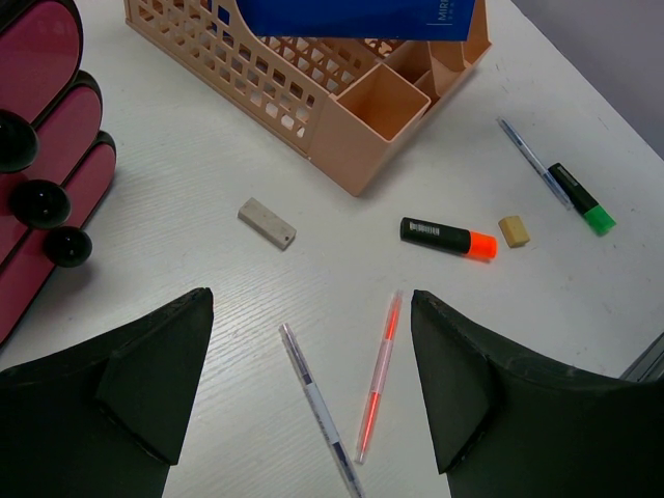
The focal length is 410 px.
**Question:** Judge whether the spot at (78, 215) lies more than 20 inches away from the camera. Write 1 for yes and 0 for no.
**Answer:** 0

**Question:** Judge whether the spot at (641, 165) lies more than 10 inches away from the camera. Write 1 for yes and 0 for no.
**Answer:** 1

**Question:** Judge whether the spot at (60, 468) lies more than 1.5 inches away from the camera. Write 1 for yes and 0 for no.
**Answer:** 1

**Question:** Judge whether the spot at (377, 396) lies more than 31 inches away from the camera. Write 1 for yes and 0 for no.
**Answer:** 0

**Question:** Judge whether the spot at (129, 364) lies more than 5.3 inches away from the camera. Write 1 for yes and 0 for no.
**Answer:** 0

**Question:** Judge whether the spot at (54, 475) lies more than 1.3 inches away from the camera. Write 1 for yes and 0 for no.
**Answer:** 1

